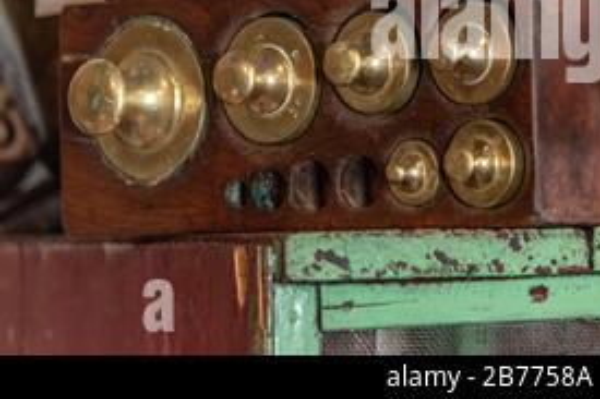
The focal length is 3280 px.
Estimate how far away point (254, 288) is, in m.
1.103
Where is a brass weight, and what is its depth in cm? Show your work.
Location: (142, 101)
Opposite edges: (140, 184), (142, 18)
Span in pixels = sqrt((142 - 140)^2 + (184 - 18)^2) = 166 px
Real span ≈ 6.0 cm
Depth = focal length * real span / span in pixels = 3280 * 6.0 / 166 = 118.6 cm
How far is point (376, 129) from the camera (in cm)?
114.6
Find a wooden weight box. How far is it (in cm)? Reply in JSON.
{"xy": [350, 114], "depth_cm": 115.1}
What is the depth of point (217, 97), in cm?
117.2
